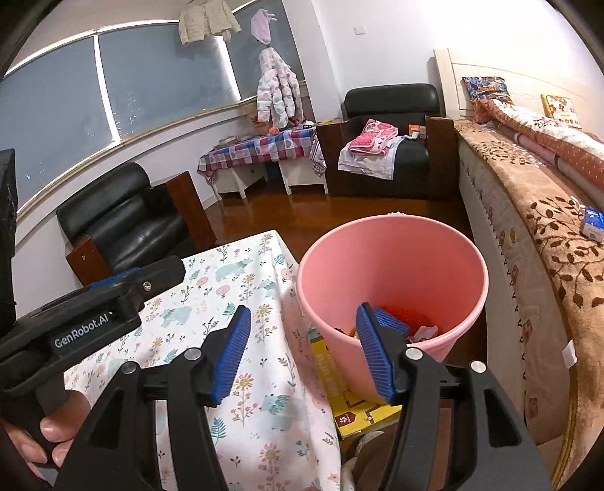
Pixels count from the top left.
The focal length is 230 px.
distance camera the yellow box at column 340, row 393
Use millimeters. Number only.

340

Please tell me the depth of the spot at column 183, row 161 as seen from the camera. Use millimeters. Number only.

1888

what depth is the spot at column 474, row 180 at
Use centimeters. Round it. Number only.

78

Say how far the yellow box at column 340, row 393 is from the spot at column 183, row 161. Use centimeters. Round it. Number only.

224

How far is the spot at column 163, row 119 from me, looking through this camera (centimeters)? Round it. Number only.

159

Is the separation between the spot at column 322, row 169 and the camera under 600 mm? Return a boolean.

false

